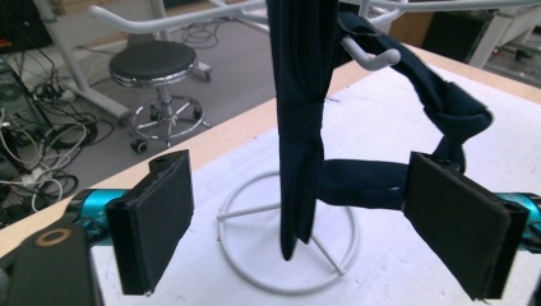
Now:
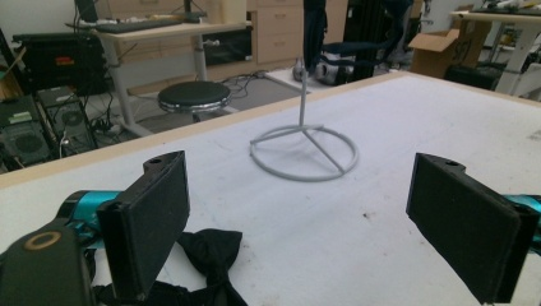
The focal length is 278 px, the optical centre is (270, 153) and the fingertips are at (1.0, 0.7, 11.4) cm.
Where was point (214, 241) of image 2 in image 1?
out of view
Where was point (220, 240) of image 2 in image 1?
out of view
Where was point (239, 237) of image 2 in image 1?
out of view
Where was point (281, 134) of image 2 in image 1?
[254, 210]
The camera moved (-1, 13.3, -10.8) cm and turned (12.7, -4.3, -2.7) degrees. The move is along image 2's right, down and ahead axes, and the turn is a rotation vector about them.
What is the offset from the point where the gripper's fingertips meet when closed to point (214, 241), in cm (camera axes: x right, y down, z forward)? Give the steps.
Match in image 1: out of view, so can't triangulate
Depth by eye ≈ 21.4 cm
Right of the camera = (x - centre x) * depth / focal length = (214 - 270) * 21.4 / 278 = -4.3 cm
Down from the camera = (y - centre y) * depth / focal length = (241 - 153) * 21.4 / 278 = 6.8 cm
From the fingertips = (right, down, depth) - fingertips = (-4.3, 6.8, 21.4) - (1.0, 0.7, 11.4) = (-5.3, 6.1, 10.0) cm
Is that point where the fingertips would close? no
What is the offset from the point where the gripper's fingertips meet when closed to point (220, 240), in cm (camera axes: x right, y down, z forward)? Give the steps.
Match in image 1: out of view, so can't triangulate
Depth by eye ≈ 21.7 cm
Right of the camera = (x - centre x) * depth / focal length = (220 - 270) * 21.7 / 278 = -3.9 cm
Down from the camera = (y - centre y) * depth / focal length = (240 - 153) * 21.7 / 278 = 6.8 cm
From the fingertips = (right, down, depth) - fingertips = (-3.9, 6.8, 21.7) - (1.0, 0.7, 11.4) = (-4.9, 6.1, 10.3) cm
Is that point where the fingertips would close? no
